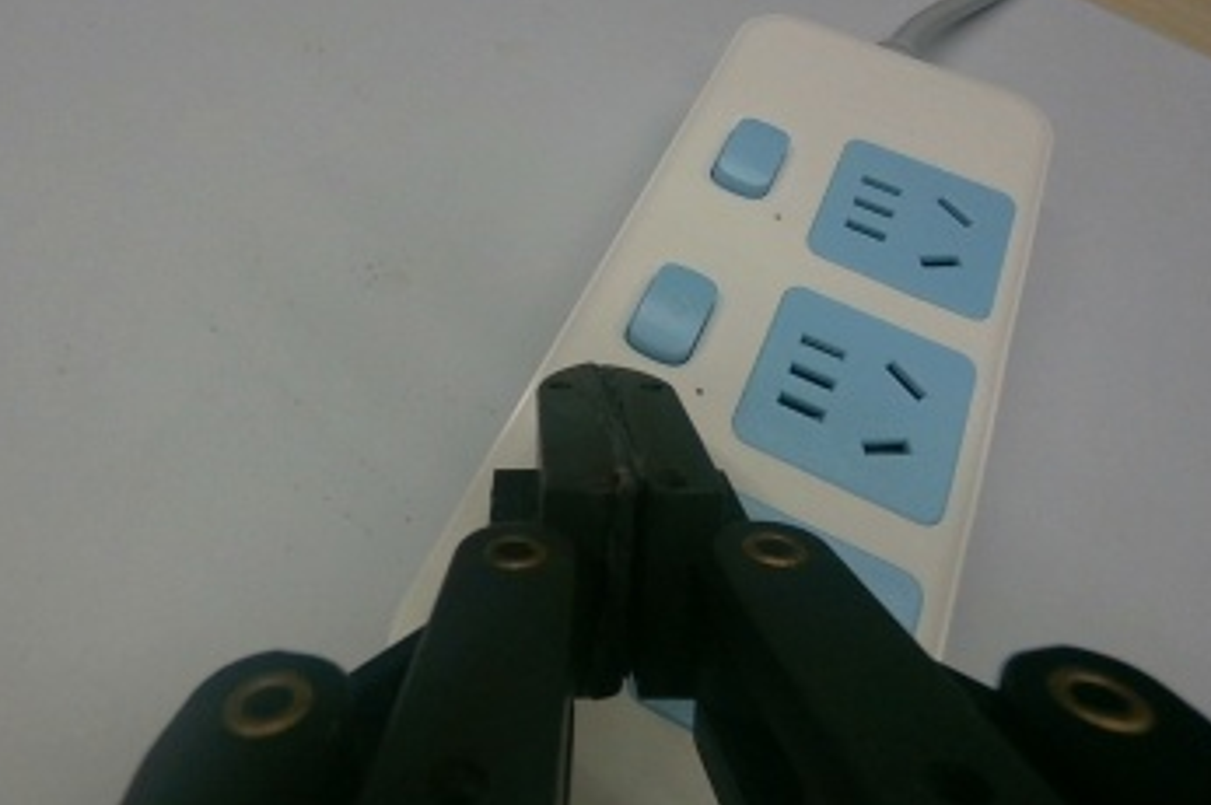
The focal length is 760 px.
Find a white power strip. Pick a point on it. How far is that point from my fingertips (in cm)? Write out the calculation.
Where the fingertips would meet: at (590, 432), depth ≈ 11.2 cm
White power strip: at (806, 281), depth ≈ 13.3 cm
Forward = object depth − fingertip depth = 13.3 − 11.2 = 2.1 cm
Right of the fingertips ≈ 4.0 cm
Down from the fingertips ≈ -2.5 cm
Total distance = √(forward² + right² + down²) = √(2.1² + 4.0² + (-2.5)²) = 5.2 cm
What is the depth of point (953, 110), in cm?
15.7
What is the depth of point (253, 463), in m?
0.143
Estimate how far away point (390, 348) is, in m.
0.157
